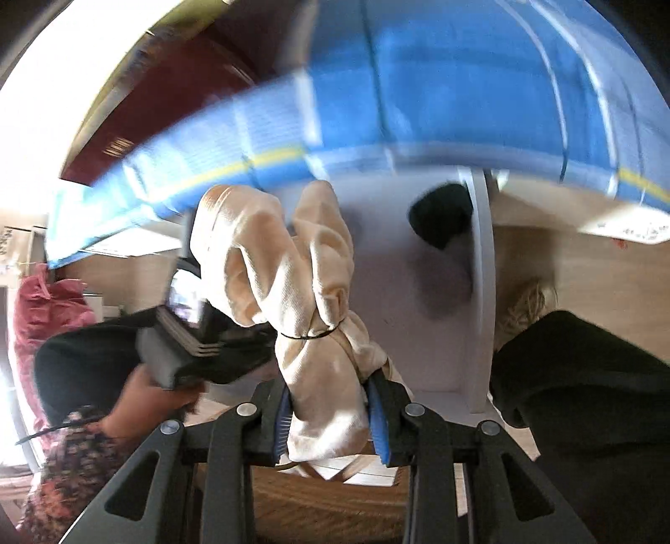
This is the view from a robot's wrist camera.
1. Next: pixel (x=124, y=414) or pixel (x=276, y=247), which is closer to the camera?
That would be pixel (x=276, y=247).
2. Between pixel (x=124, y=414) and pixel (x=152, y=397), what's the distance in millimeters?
I'd say 39 millimetres.
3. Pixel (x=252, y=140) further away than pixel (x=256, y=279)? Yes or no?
yes
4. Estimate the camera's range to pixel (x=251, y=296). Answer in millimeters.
About 93 millimetres.
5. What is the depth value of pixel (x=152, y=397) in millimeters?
That's 184 millimetres.
